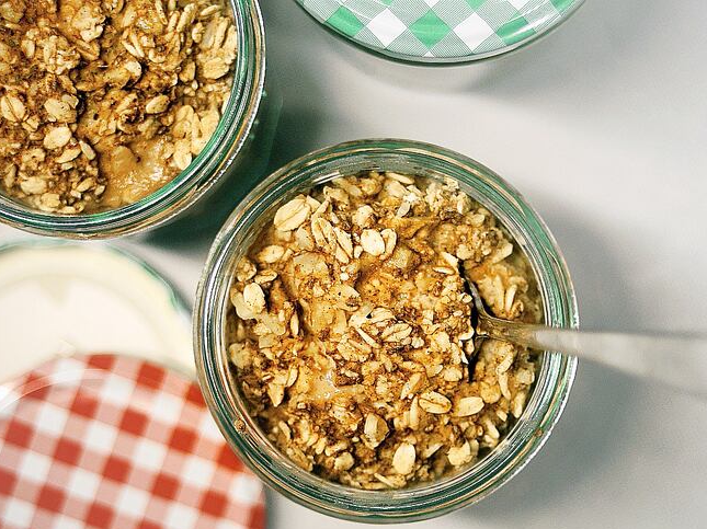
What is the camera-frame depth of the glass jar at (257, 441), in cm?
30.9
